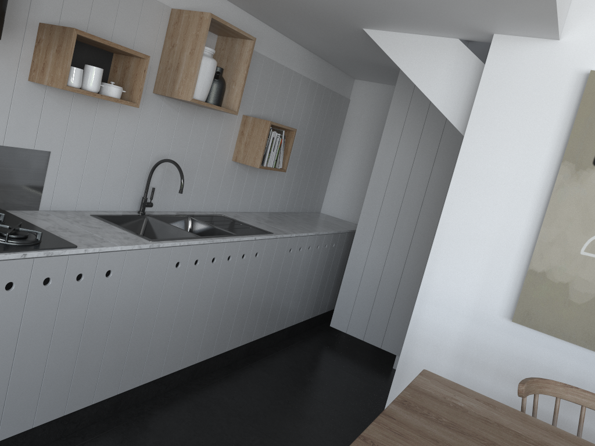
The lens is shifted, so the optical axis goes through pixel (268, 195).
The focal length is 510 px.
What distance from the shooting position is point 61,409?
222 cm

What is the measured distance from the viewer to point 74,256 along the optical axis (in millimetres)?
2056

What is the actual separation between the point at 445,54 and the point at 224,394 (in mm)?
2317

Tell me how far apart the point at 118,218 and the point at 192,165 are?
0.73 m

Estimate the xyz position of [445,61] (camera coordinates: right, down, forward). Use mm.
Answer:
(997, -750, 2880)

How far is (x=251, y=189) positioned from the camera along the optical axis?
4.10 m

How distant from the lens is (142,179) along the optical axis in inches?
120

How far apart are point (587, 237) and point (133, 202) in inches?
93.0

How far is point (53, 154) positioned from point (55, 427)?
1248 millimetres

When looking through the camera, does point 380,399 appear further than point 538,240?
Yes

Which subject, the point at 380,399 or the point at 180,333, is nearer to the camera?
the point at 180,333

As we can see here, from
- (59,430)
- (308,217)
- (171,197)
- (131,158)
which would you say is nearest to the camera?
(59,430)

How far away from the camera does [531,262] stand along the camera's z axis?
2.43m

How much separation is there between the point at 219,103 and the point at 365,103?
2.40 metres

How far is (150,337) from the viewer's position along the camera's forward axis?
261 centimetres

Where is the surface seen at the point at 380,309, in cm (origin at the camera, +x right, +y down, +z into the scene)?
(90, 91, 409)

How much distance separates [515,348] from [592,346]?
1.08ft

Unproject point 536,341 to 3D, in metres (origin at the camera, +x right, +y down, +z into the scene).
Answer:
(1.29, 0.70, 2.46)

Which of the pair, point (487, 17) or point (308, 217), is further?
point (308, 217)

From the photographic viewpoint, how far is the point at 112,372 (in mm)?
2434

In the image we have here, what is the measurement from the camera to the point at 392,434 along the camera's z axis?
1.24 meters

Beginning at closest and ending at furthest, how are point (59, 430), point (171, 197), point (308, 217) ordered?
point (59, 430) → point (171, 197) → point (308, 217)

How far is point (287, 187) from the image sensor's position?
4598 mm
